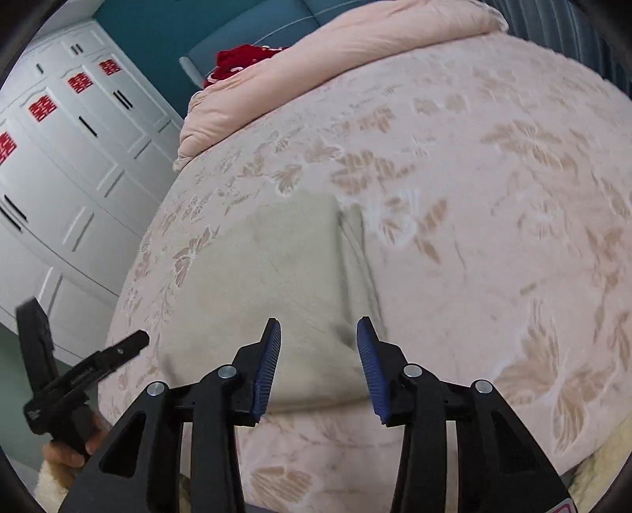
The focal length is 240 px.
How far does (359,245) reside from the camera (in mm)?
249

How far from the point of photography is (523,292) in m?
0.15

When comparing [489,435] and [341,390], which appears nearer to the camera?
[489,435]

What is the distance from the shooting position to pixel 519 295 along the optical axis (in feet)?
0.49

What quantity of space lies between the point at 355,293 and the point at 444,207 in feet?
0.44

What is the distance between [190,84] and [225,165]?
161.6 centimetres

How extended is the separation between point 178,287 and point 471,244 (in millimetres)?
443

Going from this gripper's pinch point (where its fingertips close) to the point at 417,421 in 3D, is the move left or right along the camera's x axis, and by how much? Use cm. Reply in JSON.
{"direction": "right", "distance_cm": 2.7}

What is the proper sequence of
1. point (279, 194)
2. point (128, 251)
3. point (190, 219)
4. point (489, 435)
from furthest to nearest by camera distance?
point (128, 251)
point (190, 219)
point (279, 194)
point (489, 435)

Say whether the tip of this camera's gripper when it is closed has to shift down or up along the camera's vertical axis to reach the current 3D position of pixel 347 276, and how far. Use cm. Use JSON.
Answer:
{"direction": "up", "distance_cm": 2.7}

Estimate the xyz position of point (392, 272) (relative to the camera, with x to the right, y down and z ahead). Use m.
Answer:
(0.069, 0.006, 0.221)

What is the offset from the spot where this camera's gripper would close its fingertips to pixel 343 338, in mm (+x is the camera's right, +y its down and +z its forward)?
(19, 22, 61)

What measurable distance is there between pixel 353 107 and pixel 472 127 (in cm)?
29.2

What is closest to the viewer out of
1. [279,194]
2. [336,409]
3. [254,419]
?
[254,419]

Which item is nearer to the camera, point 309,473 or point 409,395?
point 409,395

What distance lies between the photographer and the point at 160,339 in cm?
33.8

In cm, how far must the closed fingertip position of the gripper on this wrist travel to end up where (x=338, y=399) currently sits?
8.1

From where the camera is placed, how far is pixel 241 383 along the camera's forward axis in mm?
75

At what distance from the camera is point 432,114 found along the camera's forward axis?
33.0 centimetres

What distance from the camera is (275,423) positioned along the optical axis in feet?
0.62

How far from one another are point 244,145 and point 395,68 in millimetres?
529

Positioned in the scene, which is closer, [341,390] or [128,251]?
[341,390]

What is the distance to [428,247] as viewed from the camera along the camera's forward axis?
0.22 meters

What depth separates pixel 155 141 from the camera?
1382 mm

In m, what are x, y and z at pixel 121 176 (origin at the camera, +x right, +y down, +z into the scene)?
(-1.235, -0.561, 1.099)

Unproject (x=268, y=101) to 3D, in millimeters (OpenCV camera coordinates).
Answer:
(-181, -603, 737)

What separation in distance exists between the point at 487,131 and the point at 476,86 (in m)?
0.22
